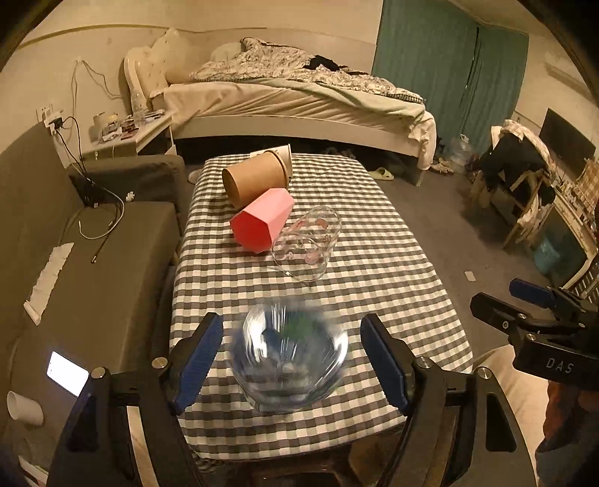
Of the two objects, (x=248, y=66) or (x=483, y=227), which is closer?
(x=248, y=66)

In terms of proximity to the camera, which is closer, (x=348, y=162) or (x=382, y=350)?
(x=382, y=350)

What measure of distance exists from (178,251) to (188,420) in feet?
2.672

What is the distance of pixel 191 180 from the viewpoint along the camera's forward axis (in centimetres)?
130.0

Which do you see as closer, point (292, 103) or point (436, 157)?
point (292, 103)

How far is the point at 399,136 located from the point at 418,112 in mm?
234

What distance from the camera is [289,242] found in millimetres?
346

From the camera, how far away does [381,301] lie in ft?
0.960

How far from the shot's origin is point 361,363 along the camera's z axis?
236 mm

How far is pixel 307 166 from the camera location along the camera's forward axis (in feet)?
1.670

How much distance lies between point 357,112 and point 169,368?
60.93 inches

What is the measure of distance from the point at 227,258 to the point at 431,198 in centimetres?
175.2

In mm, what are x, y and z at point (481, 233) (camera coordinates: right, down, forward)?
(1469, -177, 1324)

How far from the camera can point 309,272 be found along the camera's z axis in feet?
1.032

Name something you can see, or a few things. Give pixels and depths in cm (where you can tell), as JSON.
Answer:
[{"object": "brown paper cup", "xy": [255, 180], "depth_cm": 34.3}, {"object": "pink faceted cup", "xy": [262, 221], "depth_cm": 28.4}, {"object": "clear glass", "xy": [309, 244]}, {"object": "checked table", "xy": [374, 240], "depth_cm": 36.9}, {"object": "bed", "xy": [300, 101], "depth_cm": 115.6}, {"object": "grey sofa", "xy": [94, 244], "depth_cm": 54.7}]

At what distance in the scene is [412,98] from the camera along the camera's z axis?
3.647 feet

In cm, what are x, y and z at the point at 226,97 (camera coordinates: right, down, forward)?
(-38.5, -95.5, 110.1)

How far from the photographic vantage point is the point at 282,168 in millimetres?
357
